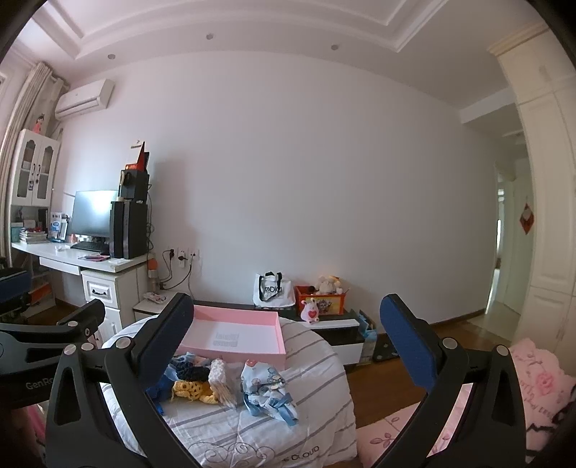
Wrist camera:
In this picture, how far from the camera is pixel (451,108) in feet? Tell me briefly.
Approximately 6.2 ft.
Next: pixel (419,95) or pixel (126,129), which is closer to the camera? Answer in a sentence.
It's pixel (126,129).
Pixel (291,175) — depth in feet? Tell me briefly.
Somewhere near 5.5 ft.
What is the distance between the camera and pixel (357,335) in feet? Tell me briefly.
Maybe 4.6 ft.
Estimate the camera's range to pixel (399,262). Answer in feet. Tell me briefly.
Somewhere near 6.0 ft.
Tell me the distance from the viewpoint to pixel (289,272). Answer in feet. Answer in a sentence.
The depth is 5.5 ft.
